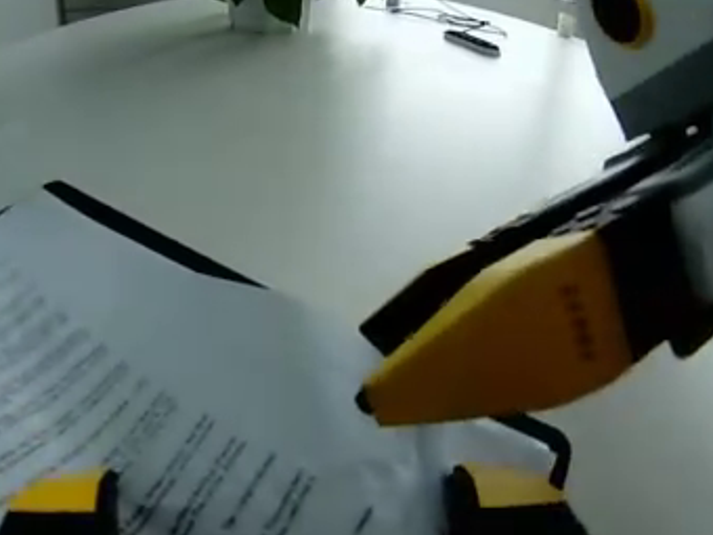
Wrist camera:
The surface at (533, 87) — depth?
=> 539 millimeters
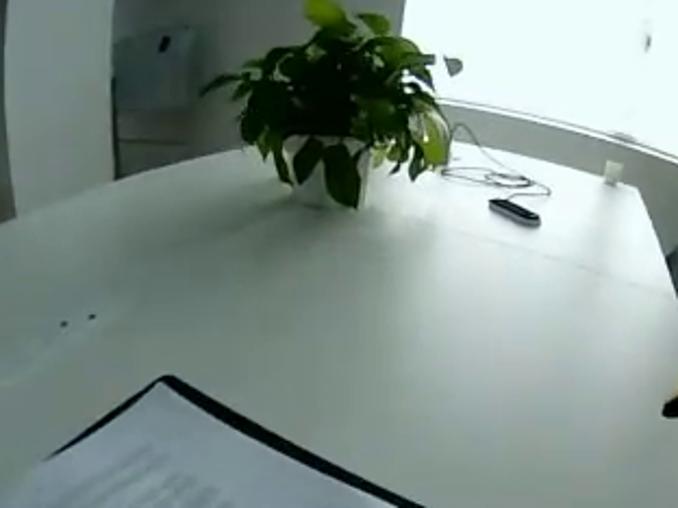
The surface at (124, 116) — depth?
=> 3262 millimeters
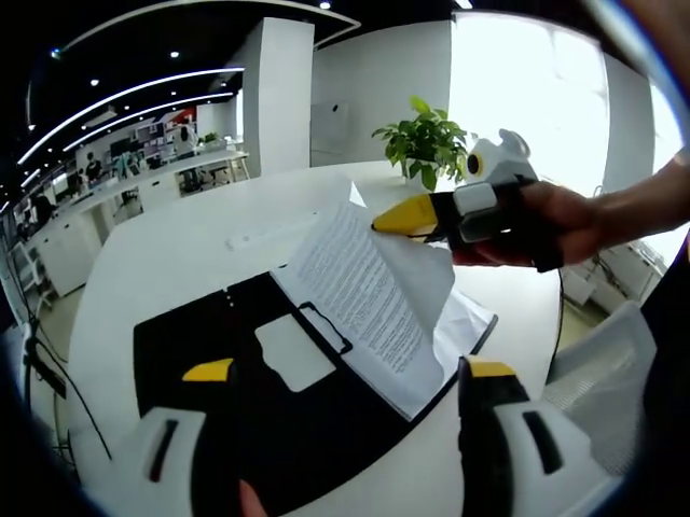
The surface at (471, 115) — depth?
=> 1792 millimeters
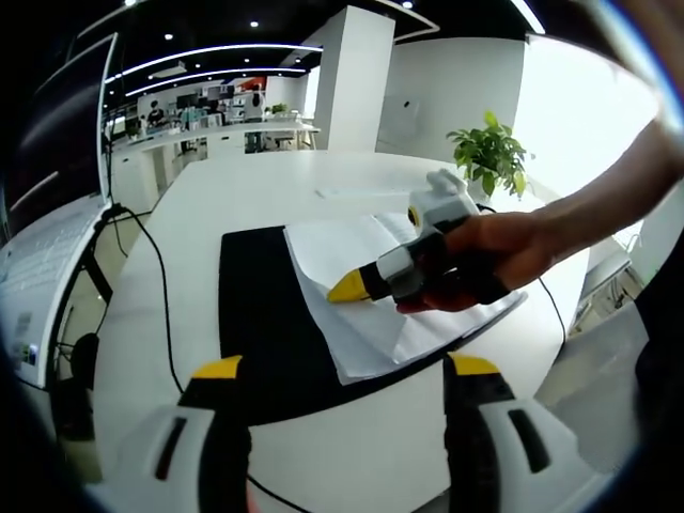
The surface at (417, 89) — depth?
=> 2549 millimeters
